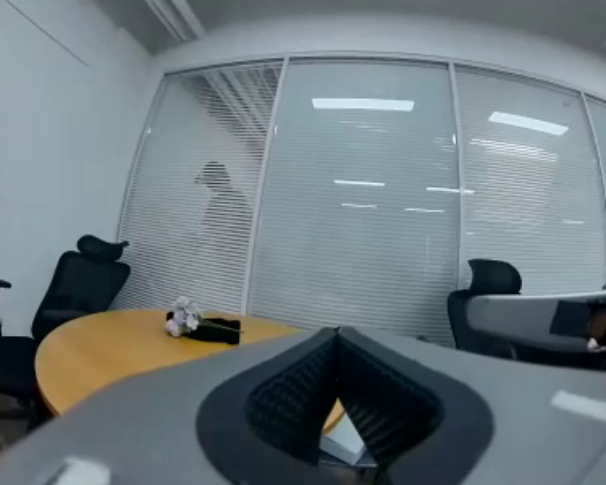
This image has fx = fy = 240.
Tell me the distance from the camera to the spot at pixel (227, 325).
Approximately 1.03 metres
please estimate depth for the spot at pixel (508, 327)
Approximately 0.10 metres
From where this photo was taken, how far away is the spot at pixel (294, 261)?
Approximately 1.31 metres
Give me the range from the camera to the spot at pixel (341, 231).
Approximately 1.27 metres
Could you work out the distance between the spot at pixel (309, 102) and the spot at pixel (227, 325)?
Approximately 1.33 metres
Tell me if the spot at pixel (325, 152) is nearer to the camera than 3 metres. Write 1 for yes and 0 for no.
1
